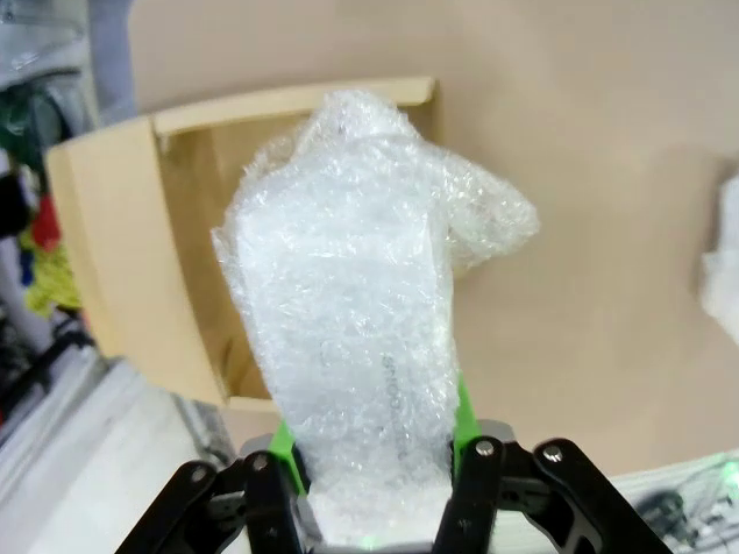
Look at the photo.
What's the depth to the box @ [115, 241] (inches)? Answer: 12.1 inches
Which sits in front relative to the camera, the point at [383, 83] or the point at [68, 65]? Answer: The point at [383, 83]
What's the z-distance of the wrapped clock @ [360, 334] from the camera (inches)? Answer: 3.9 inches
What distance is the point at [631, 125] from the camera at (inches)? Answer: 11.1 inches
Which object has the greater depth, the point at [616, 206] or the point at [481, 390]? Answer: The point at [481, 390]
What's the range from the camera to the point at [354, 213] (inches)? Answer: 3.5 inches
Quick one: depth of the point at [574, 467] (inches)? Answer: 3.5 inches
